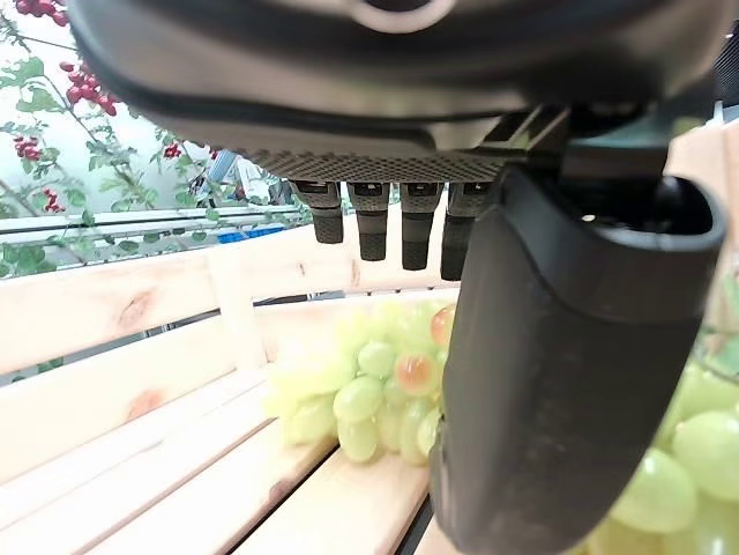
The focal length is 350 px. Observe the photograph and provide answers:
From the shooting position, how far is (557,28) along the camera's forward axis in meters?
0.043

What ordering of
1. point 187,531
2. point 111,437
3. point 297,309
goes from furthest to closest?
point 297,309, point 111,437, point 187,531

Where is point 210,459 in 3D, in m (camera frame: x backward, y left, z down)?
(-0.195, 0.099, 0.095)

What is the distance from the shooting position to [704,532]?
8.9 cm

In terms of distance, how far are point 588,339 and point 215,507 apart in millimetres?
173

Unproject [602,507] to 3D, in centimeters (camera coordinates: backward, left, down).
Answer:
(-6.4, -3.9, 4.0)

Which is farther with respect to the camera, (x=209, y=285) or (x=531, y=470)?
(x=209, y=285)

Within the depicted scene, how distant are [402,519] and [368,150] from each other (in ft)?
0.437

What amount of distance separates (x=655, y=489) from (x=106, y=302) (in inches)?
14.49

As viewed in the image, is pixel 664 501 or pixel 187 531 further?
pixel 187 531

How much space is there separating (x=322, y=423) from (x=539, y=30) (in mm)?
171

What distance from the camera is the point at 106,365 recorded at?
0.280 meters

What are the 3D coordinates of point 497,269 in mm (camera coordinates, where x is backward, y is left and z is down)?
(-63, -20, -4)

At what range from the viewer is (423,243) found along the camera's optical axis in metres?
0.155

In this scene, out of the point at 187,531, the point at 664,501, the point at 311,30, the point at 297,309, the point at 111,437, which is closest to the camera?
the point at 311,30

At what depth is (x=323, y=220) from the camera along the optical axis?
0.143m

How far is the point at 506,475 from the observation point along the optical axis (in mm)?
64

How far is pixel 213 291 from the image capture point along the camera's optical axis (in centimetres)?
36.8

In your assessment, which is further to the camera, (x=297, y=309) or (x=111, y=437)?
(x=297, y=309)

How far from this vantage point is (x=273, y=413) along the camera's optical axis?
7.32 inches

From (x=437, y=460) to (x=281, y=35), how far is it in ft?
0.302

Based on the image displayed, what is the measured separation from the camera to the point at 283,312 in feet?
1.220

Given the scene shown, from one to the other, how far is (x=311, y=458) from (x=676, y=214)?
172 millimetres
